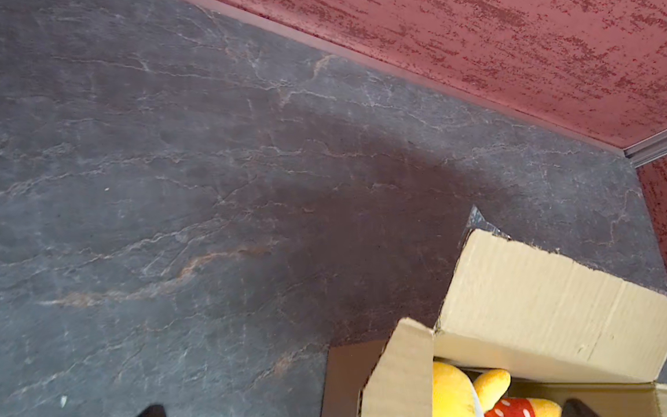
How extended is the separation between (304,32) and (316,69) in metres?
0.05

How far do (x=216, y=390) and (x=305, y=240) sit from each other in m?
0.15

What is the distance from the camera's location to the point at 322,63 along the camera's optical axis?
0.49m

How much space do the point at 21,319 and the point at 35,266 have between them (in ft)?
0.12

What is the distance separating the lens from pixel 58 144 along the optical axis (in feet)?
1.12

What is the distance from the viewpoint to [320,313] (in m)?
0.38

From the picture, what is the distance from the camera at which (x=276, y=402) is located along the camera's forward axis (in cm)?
34.3

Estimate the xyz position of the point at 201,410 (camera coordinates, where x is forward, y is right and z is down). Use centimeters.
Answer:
(32.0, -10.2, 14.8)

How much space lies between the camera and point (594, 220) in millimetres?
625

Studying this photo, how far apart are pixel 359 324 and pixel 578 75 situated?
49.6 centimetres

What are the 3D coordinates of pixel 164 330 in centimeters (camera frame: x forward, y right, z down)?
(32.8, -13.4, 9.1)

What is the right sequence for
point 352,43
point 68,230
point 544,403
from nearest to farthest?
1. point 68,230
2. point 544,403
3. point 352,43

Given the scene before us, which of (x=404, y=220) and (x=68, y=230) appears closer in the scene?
(x=68, y=230)

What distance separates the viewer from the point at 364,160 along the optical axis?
46.6cm

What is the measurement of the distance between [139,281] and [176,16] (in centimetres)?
26.2

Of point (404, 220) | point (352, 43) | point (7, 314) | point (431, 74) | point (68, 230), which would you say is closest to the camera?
point (7, 314)

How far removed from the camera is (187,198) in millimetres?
369

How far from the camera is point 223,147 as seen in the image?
39.9cm

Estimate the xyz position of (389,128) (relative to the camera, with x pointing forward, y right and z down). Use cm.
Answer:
(50.0, 7.5, -9.7)

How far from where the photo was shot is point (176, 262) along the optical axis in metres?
0.35

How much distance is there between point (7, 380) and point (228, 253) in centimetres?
16.5

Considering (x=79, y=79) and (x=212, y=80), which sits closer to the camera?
(x=79, y=79)

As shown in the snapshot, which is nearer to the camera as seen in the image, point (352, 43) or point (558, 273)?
point (558, 273)
